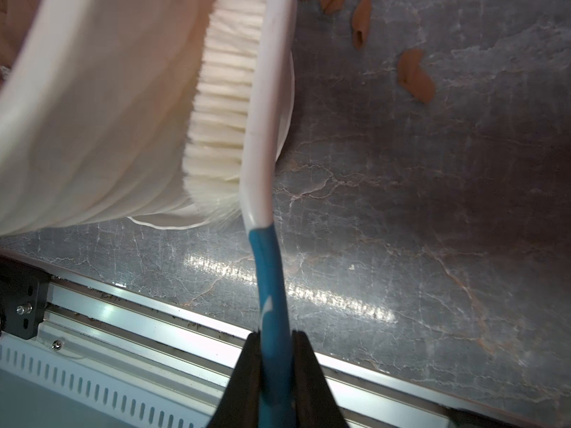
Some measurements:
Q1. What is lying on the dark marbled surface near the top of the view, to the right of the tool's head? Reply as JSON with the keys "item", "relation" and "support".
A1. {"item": "small brown pieces", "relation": "on", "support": "dark grey marbled surface"}

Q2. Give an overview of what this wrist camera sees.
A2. A gripper holds a white and blue brush against a white, ridged object above a dark grey, marble-patterned surface. A few small brown pieces lie scattered on the surface. A metal rail and a perforated panel run along the lower left.

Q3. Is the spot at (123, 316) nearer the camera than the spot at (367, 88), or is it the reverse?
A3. The spot at (367, 88)

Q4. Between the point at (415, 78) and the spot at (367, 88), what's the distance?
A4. 3.7 centimeters

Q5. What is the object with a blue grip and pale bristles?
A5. A scrubbing brush

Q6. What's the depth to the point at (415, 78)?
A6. 19.9 centimeters

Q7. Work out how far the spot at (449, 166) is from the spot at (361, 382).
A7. 18.6 centimeters

